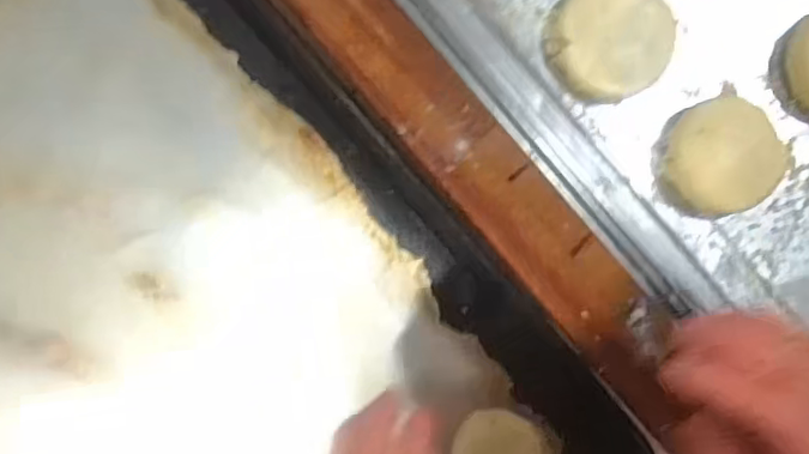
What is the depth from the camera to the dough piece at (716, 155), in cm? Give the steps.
Opposite edges: (659, 155), (791, 156)
Actual span across the view ≈ 6.8 cm
Span in pixels = √((791 - 659)² + (156 - 155)²) = 132 px
Focal length ≈ 730 px
Depth = focal length · actual span / span in pixels = 730 · 6.8 / 132 = 37.6 cm
